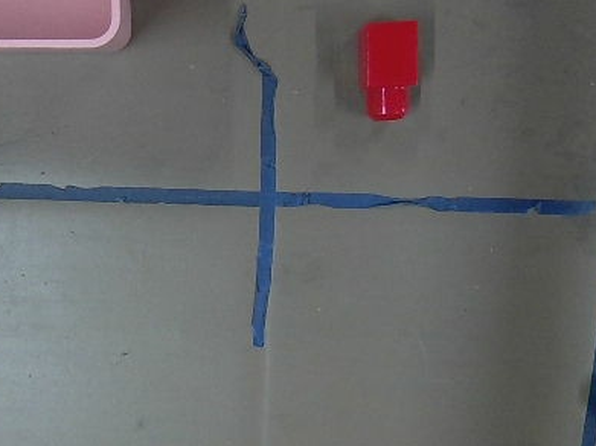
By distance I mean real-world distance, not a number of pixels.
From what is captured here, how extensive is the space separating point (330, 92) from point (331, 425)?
0.749 feet

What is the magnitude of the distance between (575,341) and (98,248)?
334 mm

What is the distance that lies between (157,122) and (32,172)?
0.088m

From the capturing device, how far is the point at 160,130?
45.9cm

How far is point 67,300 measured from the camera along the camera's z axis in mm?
467

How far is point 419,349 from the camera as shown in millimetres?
492

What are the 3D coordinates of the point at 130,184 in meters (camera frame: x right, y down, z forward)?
(-0.110, -0.025, 0.461)

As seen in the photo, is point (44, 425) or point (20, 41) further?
point (44, 425)

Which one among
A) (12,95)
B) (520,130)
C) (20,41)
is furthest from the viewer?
(520,130)

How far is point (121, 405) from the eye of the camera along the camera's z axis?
0.479 m

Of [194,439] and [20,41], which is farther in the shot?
[194,439]

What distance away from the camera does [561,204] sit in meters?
0.488

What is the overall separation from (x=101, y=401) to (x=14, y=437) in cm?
6.7

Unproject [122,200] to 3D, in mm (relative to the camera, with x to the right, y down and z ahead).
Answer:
(-115, -15, 462)

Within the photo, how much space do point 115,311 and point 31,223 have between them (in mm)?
80

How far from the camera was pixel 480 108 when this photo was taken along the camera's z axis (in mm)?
475

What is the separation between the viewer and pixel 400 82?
1.437 ft

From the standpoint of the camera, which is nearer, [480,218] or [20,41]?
[20,41]

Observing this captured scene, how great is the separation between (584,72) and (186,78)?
0.255 meters

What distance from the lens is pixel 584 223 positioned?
49.1 cm

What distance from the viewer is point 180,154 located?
0.462m

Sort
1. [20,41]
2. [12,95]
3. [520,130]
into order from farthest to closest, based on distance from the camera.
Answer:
[520,130], [12,95], [20,41]

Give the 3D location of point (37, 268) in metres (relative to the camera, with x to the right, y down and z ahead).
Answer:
(-0.174, 0.030, 0.463)
